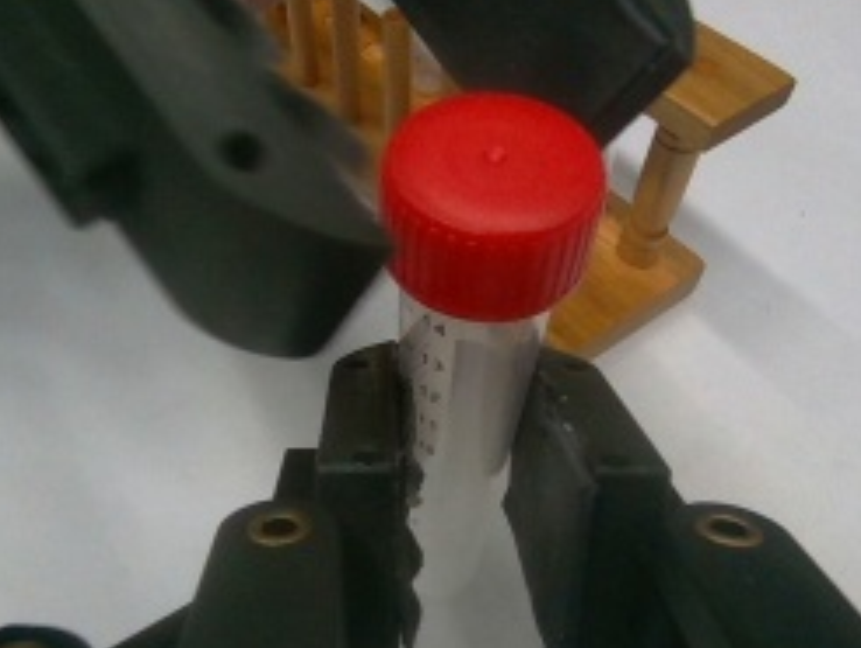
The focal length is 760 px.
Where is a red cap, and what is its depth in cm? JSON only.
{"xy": [491, 169], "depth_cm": 5.6}
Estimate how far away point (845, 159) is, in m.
0.313
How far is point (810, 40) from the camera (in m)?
0.364
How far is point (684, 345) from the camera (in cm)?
25.6
